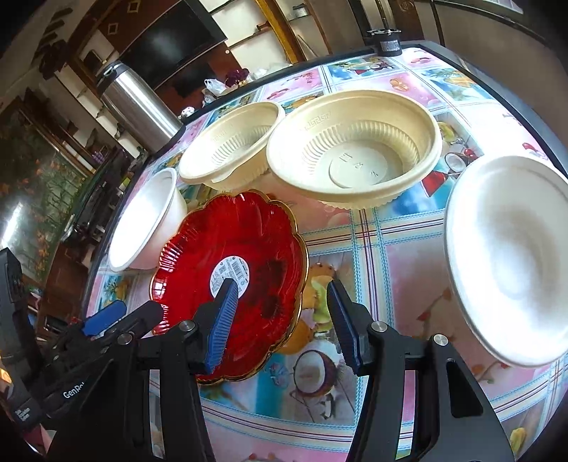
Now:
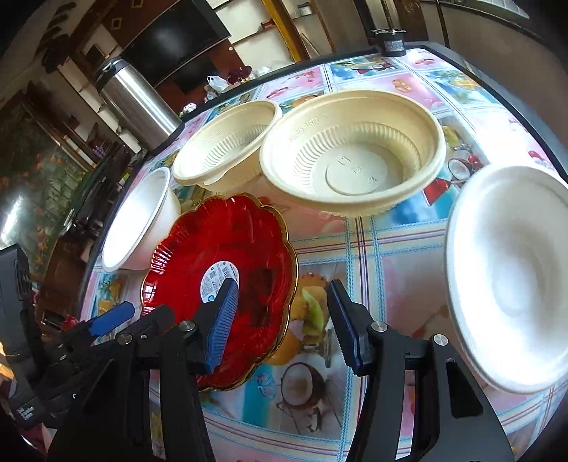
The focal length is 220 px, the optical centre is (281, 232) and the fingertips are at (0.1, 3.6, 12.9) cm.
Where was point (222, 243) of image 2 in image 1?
[231, 239]
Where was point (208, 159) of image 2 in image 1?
[213, 159]
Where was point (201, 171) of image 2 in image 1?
[208, 170]
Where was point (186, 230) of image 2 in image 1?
[194, 227]
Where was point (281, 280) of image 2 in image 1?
[292, 271]
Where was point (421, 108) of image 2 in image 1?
[418, 105]
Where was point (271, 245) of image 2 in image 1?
[280, 238]
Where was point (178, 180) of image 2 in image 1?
[185, 179]
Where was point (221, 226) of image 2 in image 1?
[229, 222]
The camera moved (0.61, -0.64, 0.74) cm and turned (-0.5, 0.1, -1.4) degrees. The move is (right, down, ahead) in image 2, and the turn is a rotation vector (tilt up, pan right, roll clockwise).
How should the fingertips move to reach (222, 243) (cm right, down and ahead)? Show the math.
Match in image 1: (231, 239)
Lens distortion: small
With the camera's turn undone = (231, 239) rotated by (0.5, -0.1, 1.4) degrees = (230, 236)
Shift in x = 230 − 222 = 8 px, too small to triangulate
Depth by eye ≈ 18.9 cm
Right of the camera = (x − centre x) × depth / focal length = (222 − 281) × 18.9 / 220 = -5.1 cm
Down from the camera = (y − centre y) × depth / focal length = (243 − 232) × 18.9 / 220 = 0.9 cm
Offset = (right, down, depth) − fingertips = (-5.1, 0.9, 18.9) − (0.1, 3.6, 12.9) = (-5.2, -2.7, 6.0) cm
Between the fingers? no
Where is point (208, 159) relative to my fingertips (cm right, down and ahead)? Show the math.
Match in image 1: (213, 159)
Lens distortion: small
With the camera's turn undone = (213, 159) rotated by (0.5, -0.1, 1.4) degrees = (214, 155)
Shift in x = 214 − 208 = 6 px, too small to triangulate
Depth by eye ≈ 27.8 cm
Right of the camera ≈ -10.0 cm
Down from the camera ≈ -10.1 cm
Offset = (right, down, depth) − fingertips = (-10.0, -10.1, 27.8) − (0.1, 3.6, 12.9) = (-10.1, -13.7, 14.9) cm
Between the fingers? no
